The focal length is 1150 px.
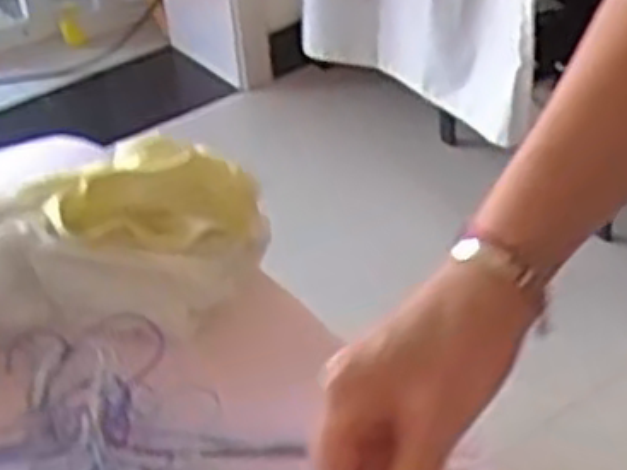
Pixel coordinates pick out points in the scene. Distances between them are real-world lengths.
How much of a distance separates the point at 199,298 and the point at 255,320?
117mm

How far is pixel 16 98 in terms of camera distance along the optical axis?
208.2 centimetres

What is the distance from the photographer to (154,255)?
0.906m

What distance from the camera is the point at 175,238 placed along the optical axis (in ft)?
2.991

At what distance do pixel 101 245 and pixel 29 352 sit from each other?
0.097 m

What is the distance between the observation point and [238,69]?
6.980 feet

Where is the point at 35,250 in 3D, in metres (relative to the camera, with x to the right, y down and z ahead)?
(-0.211, 0.012, 0.899)

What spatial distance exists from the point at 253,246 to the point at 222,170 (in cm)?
7.0

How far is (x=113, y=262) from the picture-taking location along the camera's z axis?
0.903 m

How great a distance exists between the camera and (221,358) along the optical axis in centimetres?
101.5

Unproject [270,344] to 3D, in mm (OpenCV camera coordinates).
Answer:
(-37, 97, 1028)

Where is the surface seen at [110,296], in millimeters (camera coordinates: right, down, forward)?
(-155, 47, 898)

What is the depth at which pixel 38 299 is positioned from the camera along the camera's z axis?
2.956 ft

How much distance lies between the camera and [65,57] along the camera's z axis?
2.248 m

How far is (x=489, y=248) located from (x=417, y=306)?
0.036 m

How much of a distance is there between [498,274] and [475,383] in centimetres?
4.3

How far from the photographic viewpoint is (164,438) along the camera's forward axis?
81.3cm
